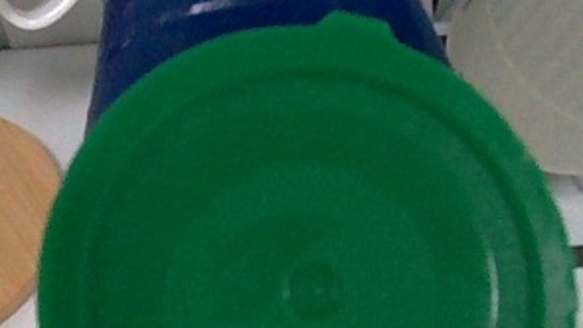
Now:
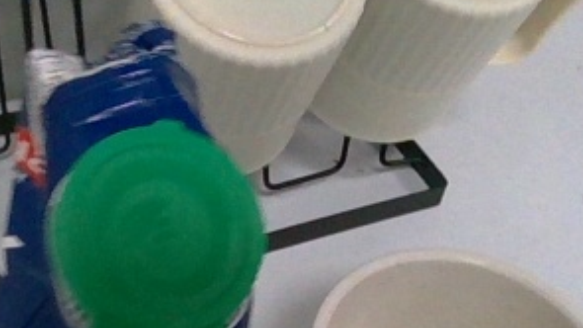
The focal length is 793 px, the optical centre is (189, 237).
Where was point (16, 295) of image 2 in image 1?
hidden
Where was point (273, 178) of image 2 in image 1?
out of view
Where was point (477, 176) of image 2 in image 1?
out of view
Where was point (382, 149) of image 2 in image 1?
out of view
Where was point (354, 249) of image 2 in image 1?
out of view
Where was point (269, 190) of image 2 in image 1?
out of view
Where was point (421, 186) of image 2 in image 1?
out of view
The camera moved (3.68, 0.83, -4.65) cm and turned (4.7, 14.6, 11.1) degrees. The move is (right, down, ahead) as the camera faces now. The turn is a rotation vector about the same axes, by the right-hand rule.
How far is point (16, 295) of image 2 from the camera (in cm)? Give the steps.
In image 1: hidden, so can't triangulate
Estimated depth ~ 19.5 cm
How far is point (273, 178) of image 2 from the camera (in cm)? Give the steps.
In image 1: out of view, so can't triangulate
Estimated depth ~ 40.7 cm
